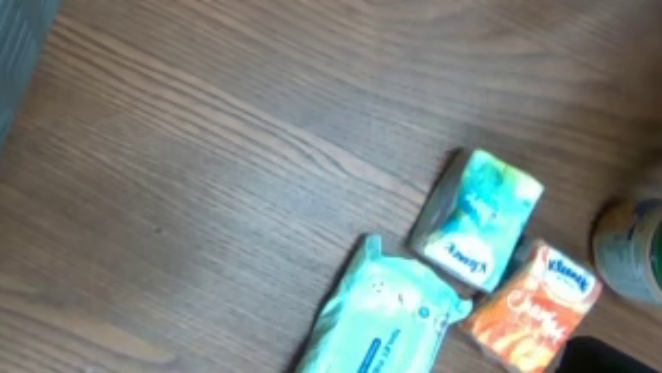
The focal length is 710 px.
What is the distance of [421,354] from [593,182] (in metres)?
0.167

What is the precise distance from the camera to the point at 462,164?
46.2 cm

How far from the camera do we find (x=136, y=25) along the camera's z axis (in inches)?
16.96

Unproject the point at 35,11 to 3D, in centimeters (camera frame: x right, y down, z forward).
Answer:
(-14.5, -8.6, 32.6)

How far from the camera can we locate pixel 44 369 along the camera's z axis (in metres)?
0.419

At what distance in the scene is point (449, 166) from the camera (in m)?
0.479

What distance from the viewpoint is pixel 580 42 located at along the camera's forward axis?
1.650 ft

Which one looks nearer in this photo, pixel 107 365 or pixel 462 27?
pixel 107 365

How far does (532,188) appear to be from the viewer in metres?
0.463

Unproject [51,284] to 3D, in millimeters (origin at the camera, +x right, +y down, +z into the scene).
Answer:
(-171, 61, 420)

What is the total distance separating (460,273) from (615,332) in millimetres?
127

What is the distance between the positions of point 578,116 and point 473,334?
16.3 cm

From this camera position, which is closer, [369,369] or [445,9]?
[369,369]

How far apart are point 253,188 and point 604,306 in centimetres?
24.4

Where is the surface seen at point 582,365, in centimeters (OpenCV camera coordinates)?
(3.1, 2.2, 9.8)

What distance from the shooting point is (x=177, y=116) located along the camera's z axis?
0.438 metres

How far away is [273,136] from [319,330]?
12.3cm

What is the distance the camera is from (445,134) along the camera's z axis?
1.575ft

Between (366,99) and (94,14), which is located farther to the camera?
(366,99)

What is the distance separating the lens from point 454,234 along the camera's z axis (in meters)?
0.450

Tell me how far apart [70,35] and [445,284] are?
0.916ft
